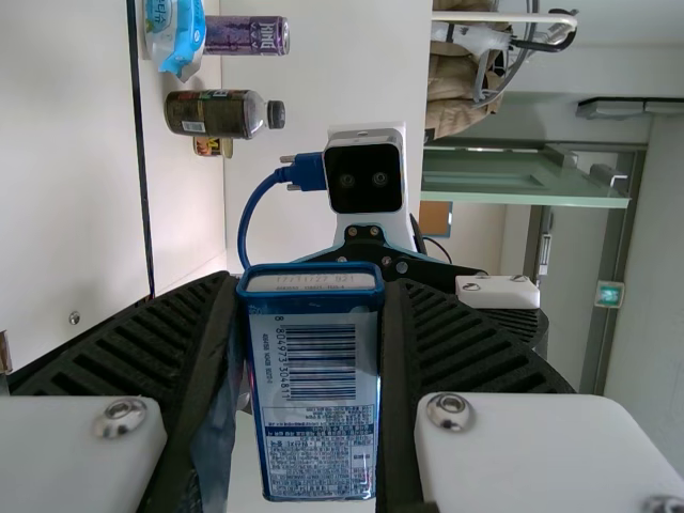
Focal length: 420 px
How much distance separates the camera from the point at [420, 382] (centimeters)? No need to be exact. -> 8 cm
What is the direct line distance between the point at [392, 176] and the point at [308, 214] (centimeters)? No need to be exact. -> 62 cm
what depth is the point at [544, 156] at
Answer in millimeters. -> 2369 mm
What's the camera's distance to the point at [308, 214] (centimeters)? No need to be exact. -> 84 cm
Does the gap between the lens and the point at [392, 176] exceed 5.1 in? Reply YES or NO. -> YES
